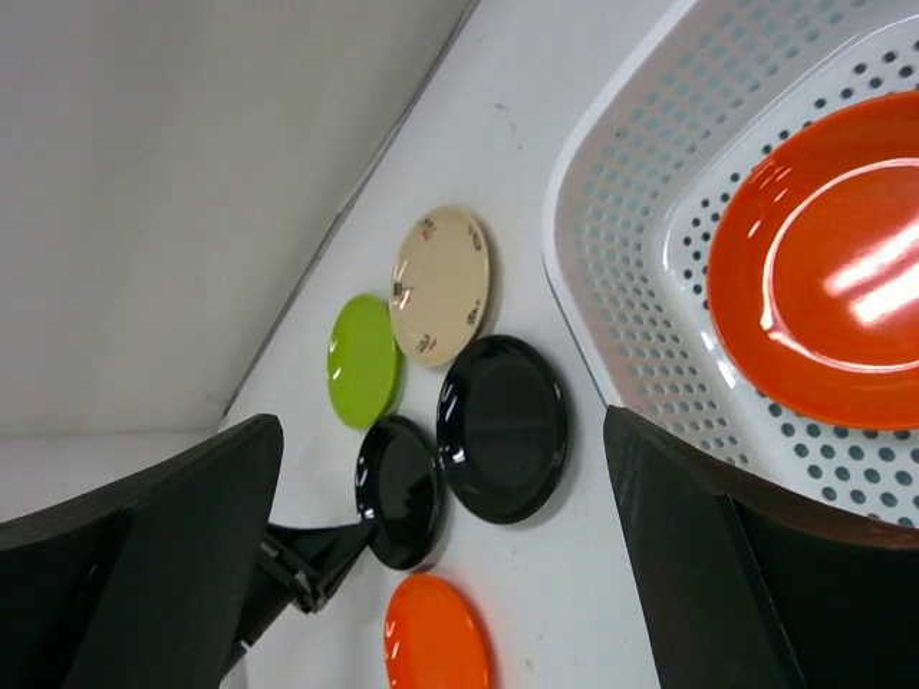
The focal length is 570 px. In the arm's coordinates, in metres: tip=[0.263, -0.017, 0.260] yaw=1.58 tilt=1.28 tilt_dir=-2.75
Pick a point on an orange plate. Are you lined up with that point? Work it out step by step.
Orange plate: pixel (814, 250)
Going straight down, the gripper lands at: (802, 441)
Error right in the image ≈ 0.023 m
Error up in the image ≈ 0.093 m
Image right, in the arm's axes = (cos(yaw), sin(yaw)) = (cos(1.58), sin(1.58)) = (-0.009, 1.000)
Image up, in the arm's axes = (-sin(yaw), cos(yaw)) = (-1.000, -0.009)
Move = error right × image right + error up × image up = 0.023 × (-0.009, 1.000) + 0.093 × (-1.000, -0.009) = (-0.093, 0.022) m
Goal = tip + move = (0.263, -0.017) + (-0.093, 0.022) = (0.170, 0.005) m
Length of the move = √((-0.093)² + 0.022²) = 0.096 m
Lined up (within 0.02 m)? 0.096 ≥ 0.02, so no
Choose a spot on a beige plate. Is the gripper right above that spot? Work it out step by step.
Beige plate: pixel (438, 294)
Going straight down, the gripper lands at: (802, 441)
Error right in the image ≈ -0.301 m
Error up in the image ≈ 0.154 m
Image right, in the arm's axes = (cos(yaw), sin(yaw)) = (cos(1.58), sin(1.58)) = (-0.009, 1.000)
Image up, in the arm's axes = (-sin(yaw), cos(yaw)) = (-1.000, -0.009)
Move = error right × image right + error up × image up = -0.301 × (-0.009, 1.000) + 0.154 × (-1.000, -0.009) = (-0.151, -0.302) m
Goal = tip + move = (0.263, -0.017) + (-0.151, -0.302) = (0.112, -0.319) m
Length of the move = √((-0.151)² + (-0.302)²) = 0.338 m
Lined up (within 0.02 m)? 0.338 ≥ 0.02, so no
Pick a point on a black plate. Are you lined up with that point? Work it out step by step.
Black plate: pixel (503, 419)
Going straight down, the gripper lands at: (802, 441)
Error right in the image ≈ -0.222 m
Error up in the image ≈ 0.029 m
Image right, in the arm's axes = (cos(yaw), sin(yaw)) = (cos(1.58), sin(1.58)) = (-0.009, 1.000)
Image up, in the arm's axes = (-sin(yaw), cos(yaw)) = (-1.000, -0.009)
Move = error right × image right + error up × image up = -0.222 × (-0.009, 1.000) + 0.029 × (-1.000, -0.009) = (-0.027, -0.222) m
Goal = tip + move = (0.263, -0.017) + (-0.027, -0.222) = (0.236, -0.239) m
Length of the move = √((-0.027)² + (-0.222)²) = 0.224 m
Lined up (within 0.02 m)? 0.224 ≥ 0.02, so no
